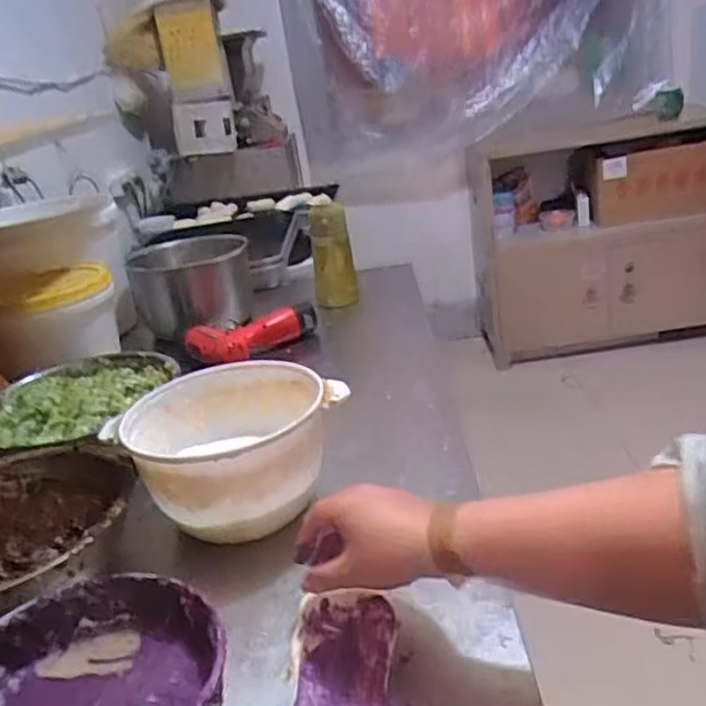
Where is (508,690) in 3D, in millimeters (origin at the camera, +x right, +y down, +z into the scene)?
(103, 224, 465)

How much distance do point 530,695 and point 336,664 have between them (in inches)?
5.27

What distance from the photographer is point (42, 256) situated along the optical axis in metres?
1.22

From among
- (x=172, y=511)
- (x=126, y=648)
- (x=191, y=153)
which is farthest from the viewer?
(x=191, y=153)

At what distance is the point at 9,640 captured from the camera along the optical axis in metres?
0.47

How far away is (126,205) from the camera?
240.5cm

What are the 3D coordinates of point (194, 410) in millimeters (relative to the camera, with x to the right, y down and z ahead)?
(-165, 60, 727)

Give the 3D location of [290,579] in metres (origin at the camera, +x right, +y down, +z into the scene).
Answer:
(-0.053, 0.193, 0.598)

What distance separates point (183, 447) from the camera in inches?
28.35

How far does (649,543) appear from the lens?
0.40m

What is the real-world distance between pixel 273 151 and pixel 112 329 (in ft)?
5.35

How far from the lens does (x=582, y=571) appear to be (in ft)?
1.37

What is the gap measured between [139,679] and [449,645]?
0.704ft

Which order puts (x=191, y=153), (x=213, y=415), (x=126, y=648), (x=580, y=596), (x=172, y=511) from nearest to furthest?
(x=580, y=596) → (x=126, y=648) → (x=172, y=511) → (x=213, y=415) → (x=191, y=153)

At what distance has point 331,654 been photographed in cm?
50.6

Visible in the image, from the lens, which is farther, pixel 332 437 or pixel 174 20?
pixel 174 20

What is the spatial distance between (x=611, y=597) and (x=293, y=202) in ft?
6.80

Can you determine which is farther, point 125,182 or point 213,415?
point 125,182

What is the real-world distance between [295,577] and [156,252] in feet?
2.91

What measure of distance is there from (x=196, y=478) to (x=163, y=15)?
7.190 ft

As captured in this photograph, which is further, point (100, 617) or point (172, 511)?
point (172, 511)

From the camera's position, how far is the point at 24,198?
1.55 meters

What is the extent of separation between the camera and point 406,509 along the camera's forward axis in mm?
458
